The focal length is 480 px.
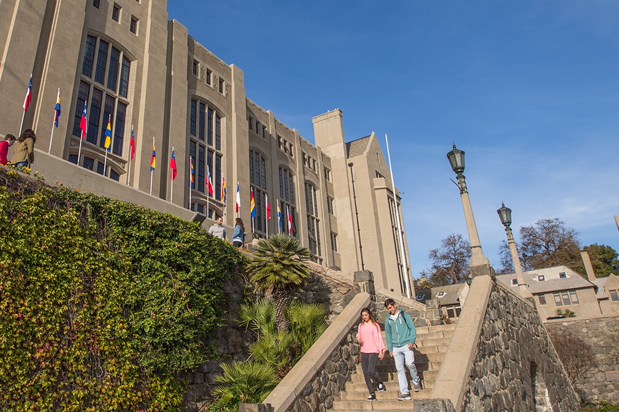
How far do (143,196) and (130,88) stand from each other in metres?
13.3

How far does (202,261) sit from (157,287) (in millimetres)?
1359

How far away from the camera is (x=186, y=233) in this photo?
11.0 m

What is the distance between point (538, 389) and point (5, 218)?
14.5 meters

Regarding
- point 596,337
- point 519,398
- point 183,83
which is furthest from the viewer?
point 596,337

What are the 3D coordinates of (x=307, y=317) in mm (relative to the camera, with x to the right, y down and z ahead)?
(-162, 2758, 12754)

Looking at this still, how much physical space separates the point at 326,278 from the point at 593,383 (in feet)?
86.6

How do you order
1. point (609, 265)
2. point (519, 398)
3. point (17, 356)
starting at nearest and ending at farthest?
point (17, 356), point (519, 398), point (609, 265)

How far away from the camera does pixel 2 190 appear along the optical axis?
7.72 metres

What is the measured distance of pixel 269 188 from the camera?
39031 mm

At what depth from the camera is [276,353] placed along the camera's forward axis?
1155 cm

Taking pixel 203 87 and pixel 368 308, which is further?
pixel 203 87

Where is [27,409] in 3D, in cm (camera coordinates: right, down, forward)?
(-426, 304, 705)

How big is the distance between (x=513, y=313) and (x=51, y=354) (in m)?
10.9

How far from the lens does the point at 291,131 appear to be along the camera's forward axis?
44.1 metres

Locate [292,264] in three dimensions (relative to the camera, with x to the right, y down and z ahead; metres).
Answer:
(-0.55, 1.50, 13.17)

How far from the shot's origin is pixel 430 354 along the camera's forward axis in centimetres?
1155

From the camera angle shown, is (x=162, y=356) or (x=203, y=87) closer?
(x=162, y=356)

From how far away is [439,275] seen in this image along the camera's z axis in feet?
214

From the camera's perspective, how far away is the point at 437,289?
60763 mm

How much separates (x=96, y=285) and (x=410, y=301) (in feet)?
37.1

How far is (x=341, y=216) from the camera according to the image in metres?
49.8
